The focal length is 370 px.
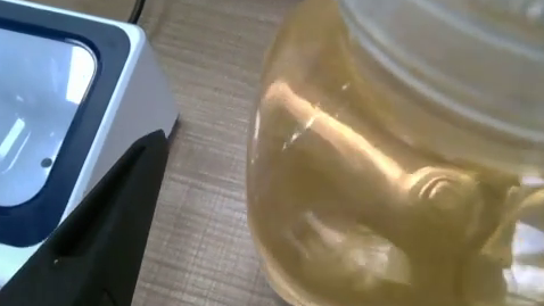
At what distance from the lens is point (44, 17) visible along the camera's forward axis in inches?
6.42

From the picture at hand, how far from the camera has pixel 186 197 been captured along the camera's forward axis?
202 millimetres

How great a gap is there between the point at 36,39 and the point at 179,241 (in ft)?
0.37

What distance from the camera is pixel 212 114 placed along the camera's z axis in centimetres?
22.1

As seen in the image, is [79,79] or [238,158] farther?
[238,158]

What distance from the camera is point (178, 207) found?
0.654 feet

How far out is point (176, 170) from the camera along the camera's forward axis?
207 millimetres

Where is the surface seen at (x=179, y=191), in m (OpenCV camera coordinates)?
(-0.050, 0.021, 0.202)

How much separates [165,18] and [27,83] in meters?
0.12

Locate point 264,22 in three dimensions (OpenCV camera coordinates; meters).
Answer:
(-0.005, -0.089, 0.253)

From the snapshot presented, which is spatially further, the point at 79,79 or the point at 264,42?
the point at 264,42

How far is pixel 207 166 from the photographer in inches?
8.23

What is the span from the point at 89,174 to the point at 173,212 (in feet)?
0.21

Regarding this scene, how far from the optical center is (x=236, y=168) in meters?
0.21

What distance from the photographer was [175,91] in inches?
8.90

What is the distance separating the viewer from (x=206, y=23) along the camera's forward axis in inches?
9.84

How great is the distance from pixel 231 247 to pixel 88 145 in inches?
3.45

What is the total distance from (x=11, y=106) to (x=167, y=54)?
4.14 inches

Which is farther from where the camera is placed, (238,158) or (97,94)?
(238,158)

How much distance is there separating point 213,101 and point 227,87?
0.53 inches

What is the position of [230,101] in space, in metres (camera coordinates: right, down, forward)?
(-0.025, -0.031, 0.226)
